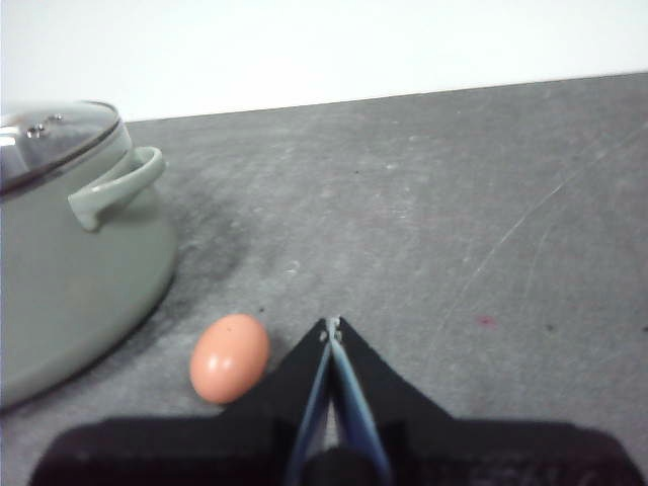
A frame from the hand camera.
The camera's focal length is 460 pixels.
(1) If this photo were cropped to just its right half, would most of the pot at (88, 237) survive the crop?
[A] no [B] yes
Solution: [A] no
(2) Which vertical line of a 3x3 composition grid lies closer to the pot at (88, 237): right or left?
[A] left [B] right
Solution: [A] left
